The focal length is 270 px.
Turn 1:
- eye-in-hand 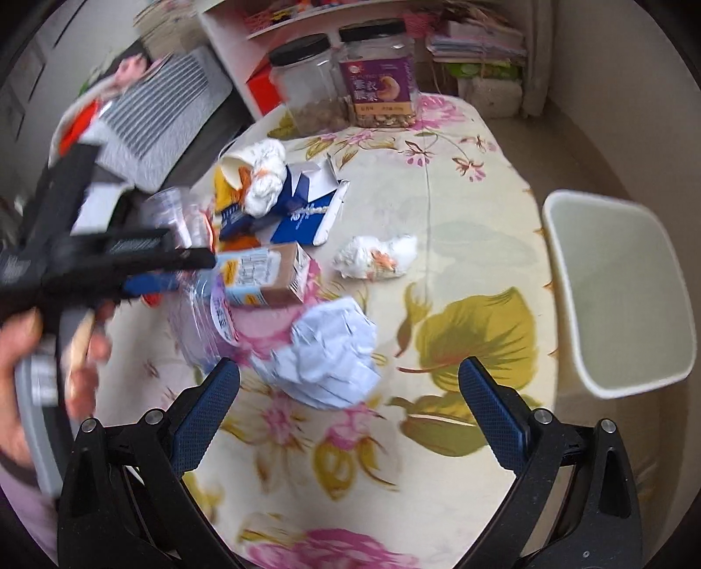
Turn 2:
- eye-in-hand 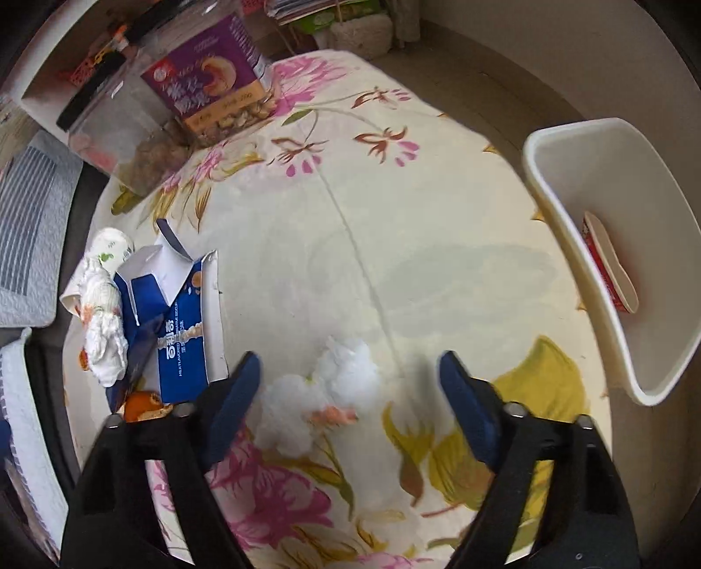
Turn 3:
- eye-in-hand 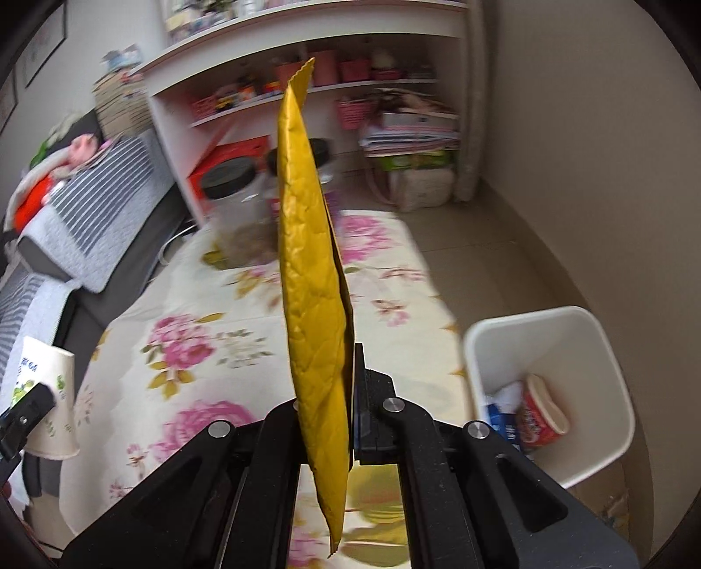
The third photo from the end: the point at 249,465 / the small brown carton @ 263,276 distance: 6.9 inches
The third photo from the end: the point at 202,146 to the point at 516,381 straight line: 44.2 inches
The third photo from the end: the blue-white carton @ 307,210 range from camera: 11.2 inches
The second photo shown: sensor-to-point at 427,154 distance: 6.4 inches
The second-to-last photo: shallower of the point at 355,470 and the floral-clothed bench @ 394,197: the point at 355,470
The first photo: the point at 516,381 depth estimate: 6.7 inches
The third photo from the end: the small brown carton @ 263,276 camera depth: 9.2 inches
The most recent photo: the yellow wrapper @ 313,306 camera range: 2.2 inches
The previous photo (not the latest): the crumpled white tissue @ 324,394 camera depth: 5.4 inches
